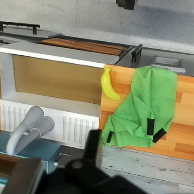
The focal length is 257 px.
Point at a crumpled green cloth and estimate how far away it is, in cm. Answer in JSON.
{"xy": [150, 98], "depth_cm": 68.2}
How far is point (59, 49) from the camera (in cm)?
84.7
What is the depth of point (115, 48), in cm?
102.0
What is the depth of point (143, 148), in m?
0.766
